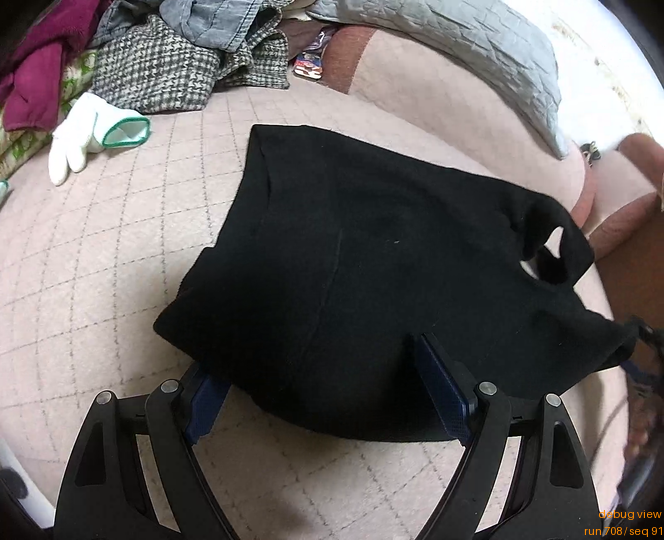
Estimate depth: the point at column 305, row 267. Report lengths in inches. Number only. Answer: 5.3
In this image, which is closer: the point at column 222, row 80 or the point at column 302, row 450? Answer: point at column 302, row 450
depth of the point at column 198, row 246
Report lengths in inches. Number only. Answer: 5.7
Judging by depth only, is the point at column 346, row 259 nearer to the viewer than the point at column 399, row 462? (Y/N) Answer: N
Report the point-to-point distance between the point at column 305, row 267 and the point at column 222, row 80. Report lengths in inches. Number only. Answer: 14.3
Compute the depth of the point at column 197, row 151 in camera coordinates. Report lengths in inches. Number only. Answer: 7.8
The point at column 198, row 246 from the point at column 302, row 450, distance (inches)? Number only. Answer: 5.1
